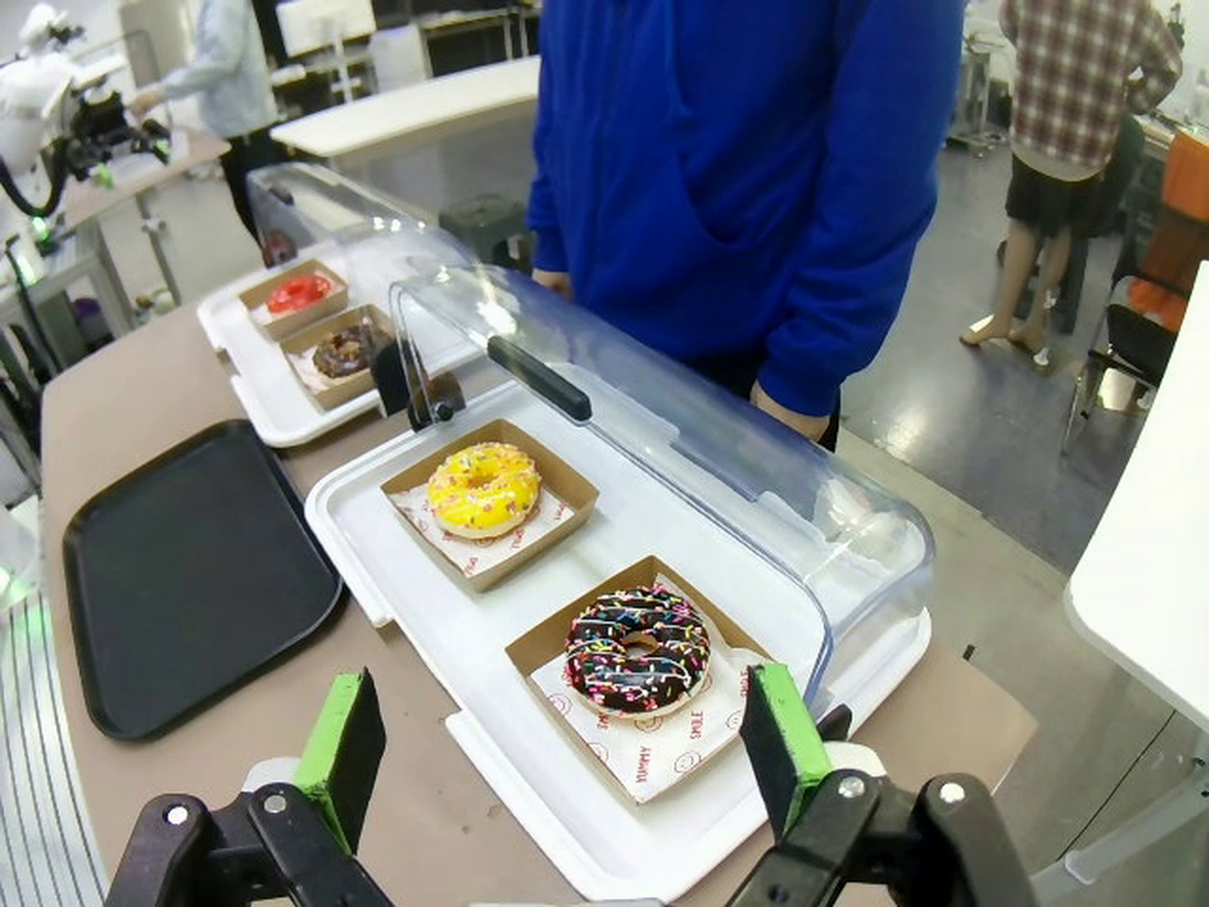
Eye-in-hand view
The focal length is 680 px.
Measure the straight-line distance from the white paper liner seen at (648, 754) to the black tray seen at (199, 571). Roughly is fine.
Around 0.43 metres, point to point.
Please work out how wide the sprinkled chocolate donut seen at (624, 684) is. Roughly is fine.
It's about 0.09 metres across.
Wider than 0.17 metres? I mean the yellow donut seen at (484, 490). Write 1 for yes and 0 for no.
0
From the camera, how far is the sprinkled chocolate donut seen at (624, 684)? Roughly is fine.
Somewhere near 0.41 metres.
